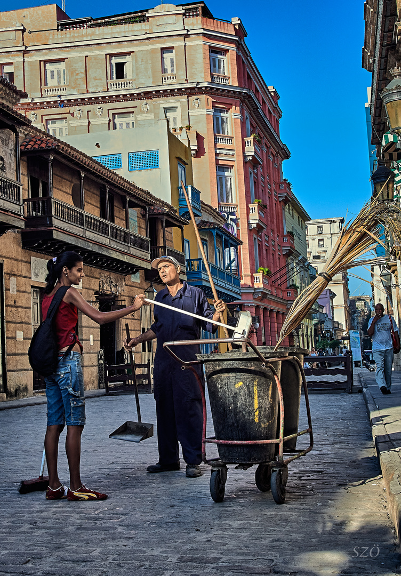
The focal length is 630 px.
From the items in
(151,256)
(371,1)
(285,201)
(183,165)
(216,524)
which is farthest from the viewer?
(285,201)

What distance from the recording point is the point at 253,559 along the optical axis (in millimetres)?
3166

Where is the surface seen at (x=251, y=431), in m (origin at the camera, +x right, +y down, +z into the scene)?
(0.35, 0.99, 4.33)

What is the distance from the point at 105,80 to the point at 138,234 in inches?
662

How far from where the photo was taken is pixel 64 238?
18422 millimetres

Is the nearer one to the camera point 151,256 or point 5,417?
point 5,417

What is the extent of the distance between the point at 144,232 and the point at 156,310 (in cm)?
2197

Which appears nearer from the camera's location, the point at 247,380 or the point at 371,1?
the point at 247,380

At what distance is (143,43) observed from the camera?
37688mm

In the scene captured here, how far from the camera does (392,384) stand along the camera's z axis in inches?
582

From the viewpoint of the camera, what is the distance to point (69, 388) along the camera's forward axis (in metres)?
4.69

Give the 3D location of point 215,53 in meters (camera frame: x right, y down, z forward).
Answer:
(0.92, -14.69, 39.34)

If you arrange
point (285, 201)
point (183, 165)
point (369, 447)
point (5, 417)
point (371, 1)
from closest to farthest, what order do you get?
point (369, 447), point (5, 417), point (371, 1), point (183, 165), point (285, 201)

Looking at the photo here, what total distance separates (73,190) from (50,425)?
17763 mm

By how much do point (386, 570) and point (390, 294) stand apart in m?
4.40

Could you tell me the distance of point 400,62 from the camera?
574 inches

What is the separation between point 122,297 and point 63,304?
20.0 m

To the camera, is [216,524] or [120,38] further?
[120,38]

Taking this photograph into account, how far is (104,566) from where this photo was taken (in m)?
3.18

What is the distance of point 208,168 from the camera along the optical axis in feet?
125

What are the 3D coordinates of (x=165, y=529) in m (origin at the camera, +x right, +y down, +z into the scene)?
(-0.21, 1.46, 3.81)

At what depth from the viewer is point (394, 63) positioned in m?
14.8

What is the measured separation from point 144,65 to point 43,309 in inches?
1405
